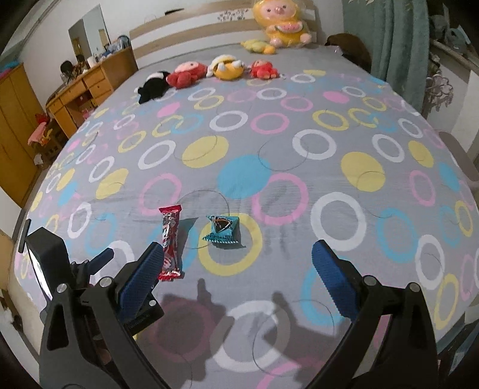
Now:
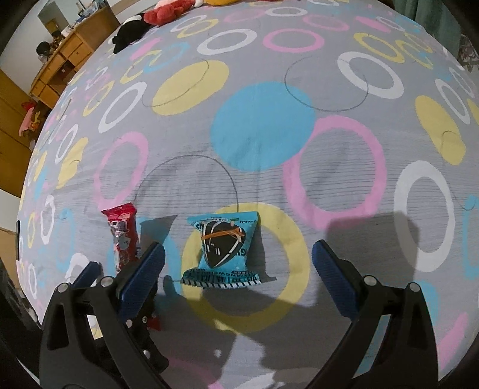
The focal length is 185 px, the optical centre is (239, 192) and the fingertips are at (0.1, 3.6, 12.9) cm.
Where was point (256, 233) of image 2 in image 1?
[237, 225]
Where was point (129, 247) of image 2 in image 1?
[174, 226]
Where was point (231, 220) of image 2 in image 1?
[226, 218]
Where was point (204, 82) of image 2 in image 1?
[214, 151]
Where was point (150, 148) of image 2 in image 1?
[182, 184]
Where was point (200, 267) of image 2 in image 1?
[211, 232]
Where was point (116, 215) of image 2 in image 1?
[169, 210]
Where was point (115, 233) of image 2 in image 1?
[168, 218]
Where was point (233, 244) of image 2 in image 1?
[226, 224]
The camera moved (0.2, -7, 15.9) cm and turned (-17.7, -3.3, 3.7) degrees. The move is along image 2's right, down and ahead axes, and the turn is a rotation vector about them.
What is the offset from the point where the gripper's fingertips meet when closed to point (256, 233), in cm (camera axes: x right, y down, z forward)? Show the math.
Same point in image 1: (237, 225)
Lens distortion: small
With the camera's turn undone = (237, 225) rotated by (17.7, 3.3, -3.7) degrees = (248, 167)
Disparity in y = 167 - 233 = -66 px
Pixels from centre = 167 - 192 = -25 px
Depth = (focal length * move down - pixels from centre * move ahead) / disparity = (185 * (-7) - (-25) * 15.9) / (-66) = (-1295 - (-397.5)) / (-66) = -897.5 / (-66) = 13.6 cm
Right of the camera = (x - centre x) * depth / focal length = (256 - 239) * 13.6 / 185 = 1.2 cm
Down from the camera = (y - centre y) * depth / focal length = (233 - 192) * 13.6 / 185 = 3.0 cm
From the fingertips = (right, down, depth) - fingertips = (1.2, 3.0, 13.6) - (0.1, 3.6, 12.9) = (1.1, -0.6, 0.7) cm
Between the fingers? maybe
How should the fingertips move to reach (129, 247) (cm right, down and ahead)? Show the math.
Same point in image 1: (174, 226)
Lens distortion: too large to triangulate
Depth by eye ~ 12.2 cm
Right of the camera ~ -8.7 cm
Down from the camera ~ 4.4 cm
From the fingertips = (right, down, depth) - fingertips = (-8.7, 4.4, 12.2) - (0.1, 3.6, 12.9) = (-8.8, 0.8, -0.7) cm
Between the fingers? no
